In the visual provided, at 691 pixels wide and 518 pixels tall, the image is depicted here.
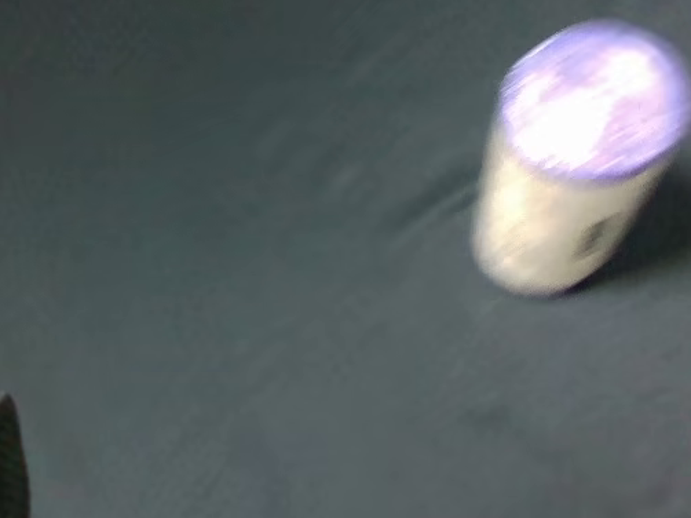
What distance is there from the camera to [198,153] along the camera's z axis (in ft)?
1.479

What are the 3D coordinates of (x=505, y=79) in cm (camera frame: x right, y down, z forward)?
(8.8, -9.9, 46.0)

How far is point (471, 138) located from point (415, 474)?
17.7cm

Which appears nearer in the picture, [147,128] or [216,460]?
[216,460]

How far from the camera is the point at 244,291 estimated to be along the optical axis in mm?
416

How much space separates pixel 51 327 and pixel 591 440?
0.853 feet

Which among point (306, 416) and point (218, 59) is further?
point (218, 59)

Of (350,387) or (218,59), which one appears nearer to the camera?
(350,387)

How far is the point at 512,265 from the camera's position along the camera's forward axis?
383 mm

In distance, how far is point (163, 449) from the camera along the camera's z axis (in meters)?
0.386

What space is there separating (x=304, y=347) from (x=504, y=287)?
3.98 inches

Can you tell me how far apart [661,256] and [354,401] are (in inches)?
6.45

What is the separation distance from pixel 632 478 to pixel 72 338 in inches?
10.48

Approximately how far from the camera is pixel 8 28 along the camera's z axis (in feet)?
1.618

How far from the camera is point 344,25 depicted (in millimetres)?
480

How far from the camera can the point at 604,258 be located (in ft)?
1.351

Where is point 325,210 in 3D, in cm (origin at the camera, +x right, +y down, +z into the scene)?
(-1.0, -2.5, 43.3)

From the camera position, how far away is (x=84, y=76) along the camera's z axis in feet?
1.559

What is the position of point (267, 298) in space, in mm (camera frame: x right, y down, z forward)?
(-39, 19, 414)

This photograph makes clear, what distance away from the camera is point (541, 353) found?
0.395m

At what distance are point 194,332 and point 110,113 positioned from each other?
0.466 ft
